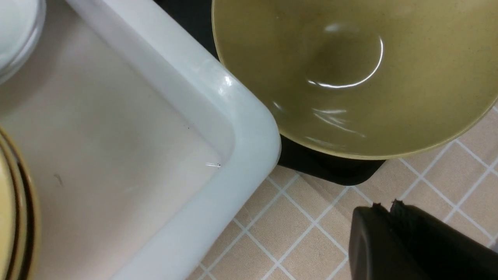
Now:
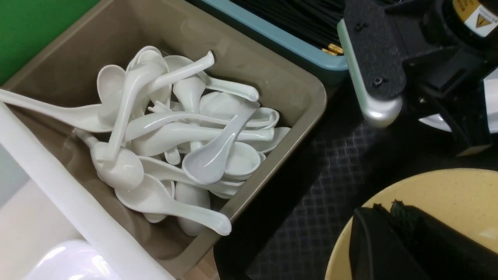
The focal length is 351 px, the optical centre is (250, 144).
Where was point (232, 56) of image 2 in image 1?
out of view
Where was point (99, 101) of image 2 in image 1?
out of view
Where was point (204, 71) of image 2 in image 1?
out of view
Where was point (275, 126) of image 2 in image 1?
out of view
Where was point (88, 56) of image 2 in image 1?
out of view
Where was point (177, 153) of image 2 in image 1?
out of view
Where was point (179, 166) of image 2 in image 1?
out of view
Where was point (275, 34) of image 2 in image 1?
out of view
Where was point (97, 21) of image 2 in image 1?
out of view
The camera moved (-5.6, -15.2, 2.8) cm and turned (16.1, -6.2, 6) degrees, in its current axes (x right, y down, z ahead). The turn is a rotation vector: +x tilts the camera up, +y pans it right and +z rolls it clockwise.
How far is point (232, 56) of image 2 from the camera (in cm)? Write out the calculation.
Same point in image 1: out of view, so can't triangulate
Depth by eye ≈ 38.9 cm
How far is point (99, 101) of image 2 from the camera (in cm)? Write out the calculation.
Same point in image 1: out of view, so can't triangulate
Depth by eye ≈ 48.8 cm
